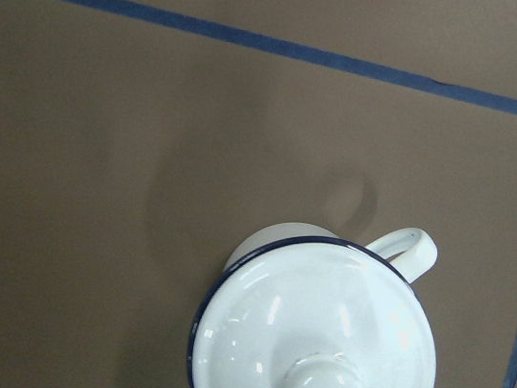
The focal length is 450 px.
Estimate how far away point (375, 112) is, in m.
0.290
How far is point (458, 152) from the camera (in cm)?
29.3
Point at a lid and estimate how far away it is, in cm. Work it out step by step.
Pixel: (306, 320)
Edge pixels: (196, 318), (425, 318)
Span in the image = 425 - 196 = 229 px
True span: about 9.5 cm
Distance = focal length * true span / span in the image = 450 * 9.5 / 229 = 18.7 cm
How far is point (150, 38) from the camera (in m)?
0.284
